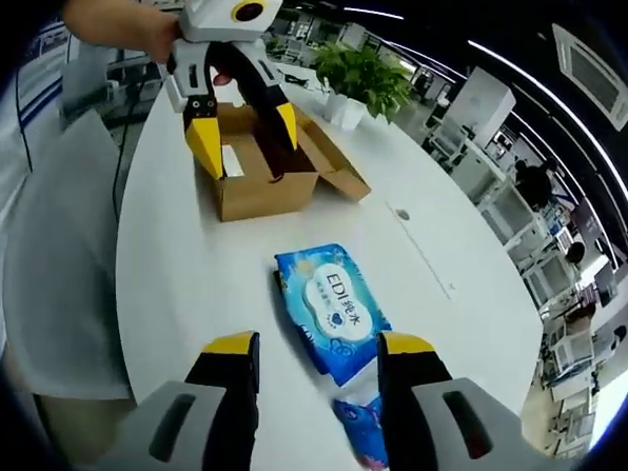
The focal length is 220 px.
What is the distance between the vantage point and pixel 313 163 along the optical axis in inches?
14.22

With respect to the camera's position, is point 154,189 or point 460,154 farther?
point 460,154

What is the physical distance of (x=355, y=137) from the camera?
73.7 centimetres

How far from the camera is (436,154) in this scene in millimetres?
3003

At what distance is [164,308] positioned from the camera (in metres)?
0.23

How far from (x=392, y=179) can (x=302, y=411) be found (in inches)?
24.45

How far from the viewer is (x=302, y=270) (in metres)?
0.29

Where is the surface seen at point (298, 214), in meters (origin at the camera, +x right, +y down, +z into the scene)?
(-0.028, -0.039, 0.407)

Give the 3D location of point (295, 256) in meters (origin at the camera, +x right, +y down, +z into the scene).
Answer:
(-0.025, 0.029, 0.303)

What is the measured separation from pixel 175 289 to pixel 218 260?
0.08m

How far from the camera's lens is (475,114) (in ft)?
11.65

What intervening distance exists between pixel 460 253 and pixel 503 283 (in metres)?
0.25

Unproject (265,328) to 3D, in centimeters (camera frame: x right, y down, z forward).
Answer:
(-6.4, 11.9, 26.5)

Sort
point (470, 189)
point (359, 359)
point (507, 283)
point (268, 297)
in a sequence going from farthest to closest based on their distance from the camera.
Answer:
point (470, 189) > point (507, 283) > point (268, 297) > point (359, 359)

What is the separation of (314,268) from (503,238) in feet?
6.83

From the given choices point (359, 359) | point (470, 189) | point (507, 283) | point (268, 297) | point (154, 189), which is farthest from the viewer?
point (470, 189)

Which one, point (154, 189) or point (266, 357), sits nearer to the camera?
point (266, 357)

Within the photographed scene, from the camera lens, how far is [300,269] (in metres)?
0.29

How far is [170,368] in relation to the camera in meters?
0.19

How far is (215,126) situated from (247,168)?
314 millimetres

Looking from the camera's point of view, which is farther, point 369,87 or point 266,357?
point 369,87

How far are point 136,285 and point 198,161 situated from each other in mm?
286

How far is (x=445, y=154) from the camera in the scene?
105.47 inches
